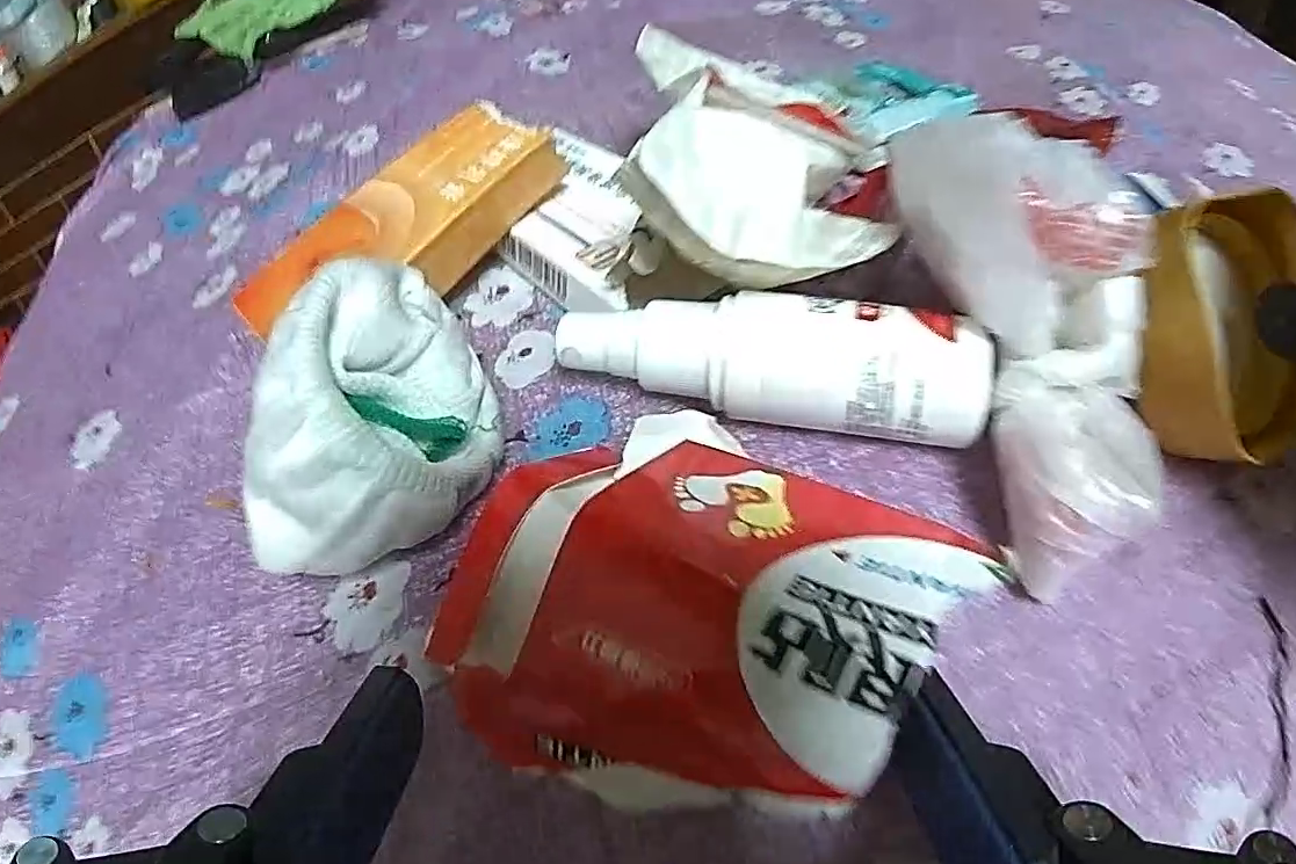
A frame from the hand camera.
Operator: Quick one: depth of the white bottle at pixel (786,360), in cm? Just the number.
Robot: 14.9
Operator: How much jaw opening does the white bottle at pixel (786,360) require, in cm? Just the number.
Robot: 2.9
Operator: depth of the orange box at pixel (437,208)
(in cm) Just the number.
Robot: 18.2
